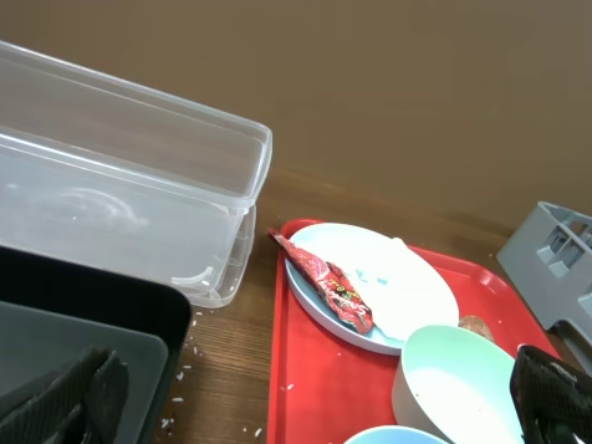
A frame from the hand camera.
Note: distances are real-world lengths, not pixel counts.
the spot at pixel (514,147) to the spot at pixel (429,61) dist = 0.19 metres.
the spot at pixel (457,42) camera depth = 0.52 metres.
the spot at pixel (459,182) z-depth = 0.63 metres.
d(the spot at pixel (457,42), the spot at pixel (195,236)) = 0.43 metres.
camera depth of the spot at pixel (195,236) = 0.33 metres.
